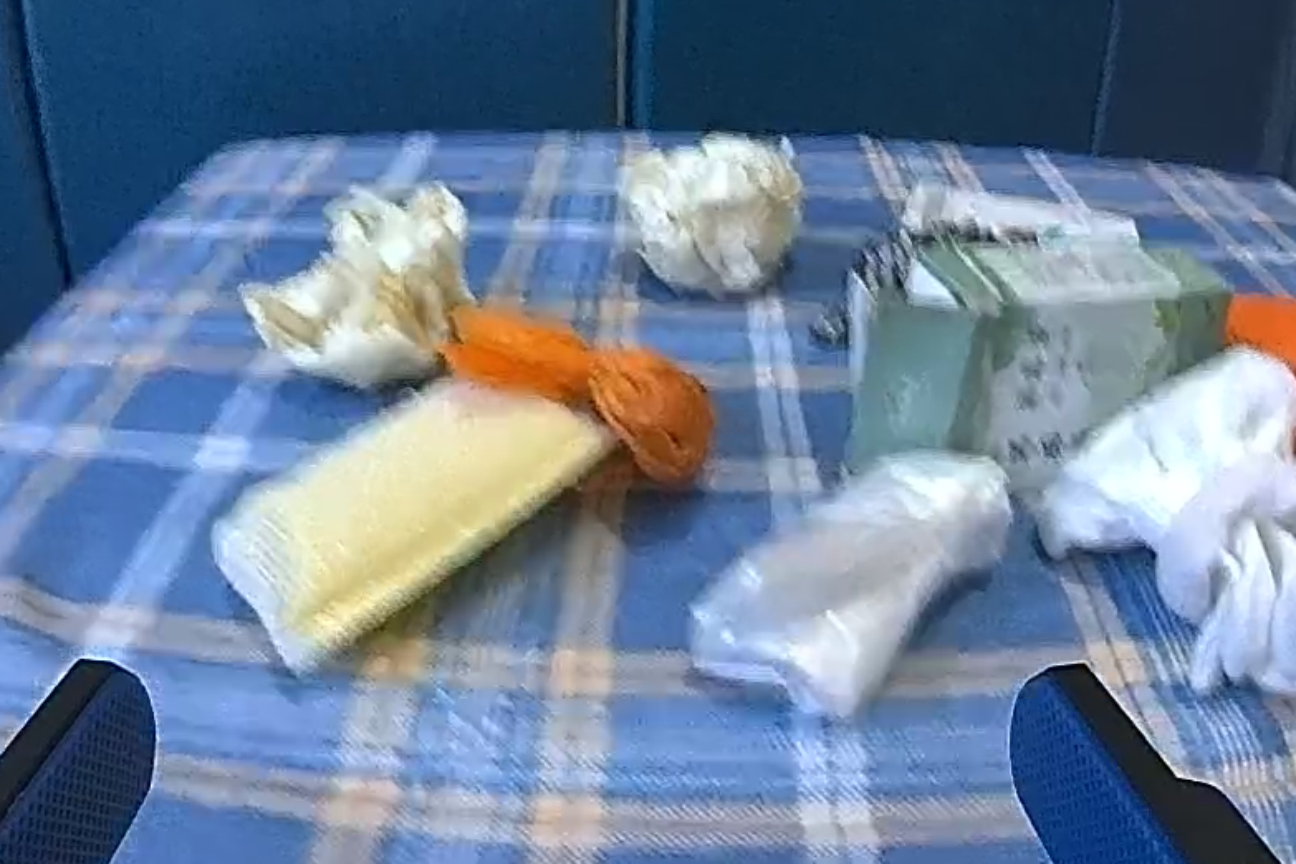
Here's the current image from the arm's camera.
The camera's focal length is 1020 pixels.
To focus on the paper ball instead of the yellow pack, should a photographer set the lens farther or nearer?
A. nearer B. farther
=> B
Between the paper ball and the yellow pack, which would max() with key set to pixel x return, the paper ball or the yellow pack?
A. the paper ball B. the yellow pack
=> A
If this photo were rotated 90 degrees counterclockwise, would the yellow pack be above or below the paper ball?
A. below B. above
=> A
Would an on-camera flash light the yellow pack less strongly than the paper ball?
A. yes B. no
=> B
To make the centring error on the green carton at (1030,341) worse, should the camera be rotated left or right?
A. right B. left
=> B
